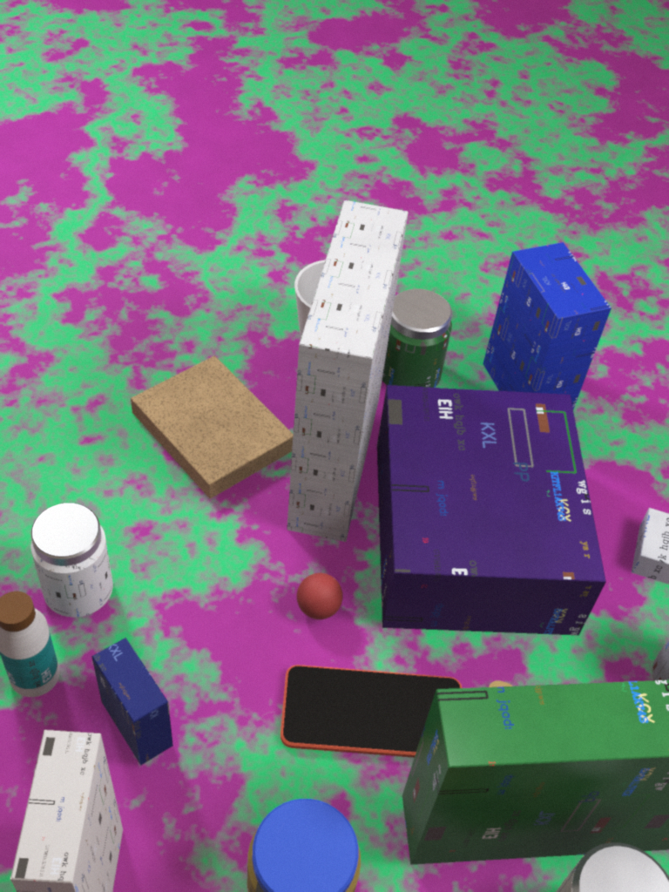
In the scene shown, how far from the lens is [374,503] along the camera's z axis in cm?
106.5

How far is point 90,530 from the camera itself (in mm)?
901

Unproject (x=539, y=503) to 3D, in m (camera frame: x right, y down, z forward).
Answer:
(0.188, 0.052, 0.960)

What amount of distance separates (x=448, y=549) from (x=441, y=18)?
111.2cm

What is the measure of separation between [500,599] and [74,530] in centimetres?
37.9

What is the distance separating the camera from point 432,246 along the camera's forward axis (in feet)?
4.37

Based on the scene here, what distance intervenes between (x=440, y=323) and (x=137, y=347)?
34.5 cm

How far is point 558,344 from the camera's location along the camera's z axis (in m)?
1.05

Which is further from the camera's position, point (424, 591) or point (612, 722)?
point (424, 591)

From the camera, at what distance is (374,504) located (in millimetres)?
1065

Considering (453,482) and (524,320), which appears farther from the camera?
(524,320)

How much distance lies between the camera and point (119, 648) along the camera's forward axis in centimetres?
84.8

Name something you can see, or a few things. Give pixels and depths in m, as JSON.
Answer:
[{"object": "box", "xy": [545, 324], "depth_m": 1.042}, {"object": "jar", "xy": [417, 339], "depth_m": 1.099}]

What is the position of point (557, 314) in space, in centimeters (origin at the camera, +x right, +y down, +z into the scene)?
(21.7, -12.9, 101.9)

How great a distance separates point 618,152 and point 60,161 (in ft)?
2.56

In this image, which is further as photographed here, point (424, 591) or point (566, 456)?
point (566, 456)

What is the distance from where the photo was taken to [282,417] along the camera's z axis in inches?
44.50

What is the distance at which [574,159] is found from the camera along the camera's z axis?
1.48 meters
